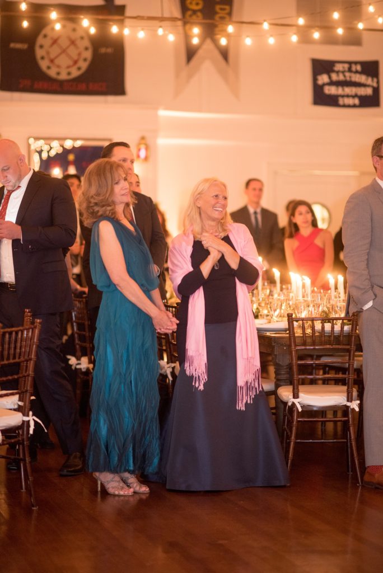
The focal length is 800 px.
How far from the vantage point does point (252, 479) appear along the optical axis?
14.6 feet

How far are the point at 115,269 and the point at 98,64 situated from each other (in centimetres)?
694

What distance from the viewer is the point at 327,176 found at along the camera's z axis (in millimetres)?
11602

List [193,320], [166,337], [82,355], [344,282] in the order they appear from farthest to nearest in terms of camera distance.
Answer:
[344,282] → [82,355] → [166,337] → [193,320]

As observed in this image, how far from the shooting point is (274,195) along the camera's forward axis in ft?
37.5

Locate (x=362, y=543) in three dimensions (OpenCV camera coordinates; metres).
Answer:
(0.75, 1.12, 3.49)

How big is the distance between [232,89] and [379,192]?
22.8ft

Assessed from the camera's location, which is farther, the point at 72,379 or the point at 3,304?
the point at 72,379

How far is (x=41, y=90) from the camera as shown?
34.1 ft

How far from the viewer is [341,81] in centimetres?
1141

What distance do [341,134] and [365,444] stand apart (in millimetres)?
7682

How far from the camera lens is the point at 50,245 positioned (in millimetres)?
4738

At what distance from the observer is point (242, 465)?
4465 millimetres

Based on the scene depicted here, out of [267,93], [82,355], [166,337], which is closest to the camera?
[166,337]

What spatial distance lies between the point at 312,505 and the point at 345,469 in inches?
35.6

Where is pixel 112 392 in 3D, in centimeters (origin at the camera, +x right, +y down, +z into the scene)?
(-42, 57, 428)

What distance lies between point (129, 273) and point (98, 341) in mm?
411

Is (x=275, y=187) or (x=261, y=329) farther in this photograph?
(x=275, y=187)

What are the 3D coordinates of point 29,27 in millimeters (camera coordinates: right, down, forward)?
(-2072, -3329, 10266)

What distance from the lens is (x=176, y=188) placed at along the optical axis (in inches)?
440

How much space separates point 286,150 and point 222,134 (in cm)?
97

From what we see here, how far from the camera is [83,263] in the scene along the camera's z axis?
17.4 feet

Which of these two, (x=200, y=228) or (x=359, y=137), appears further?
(x=359, y=137)
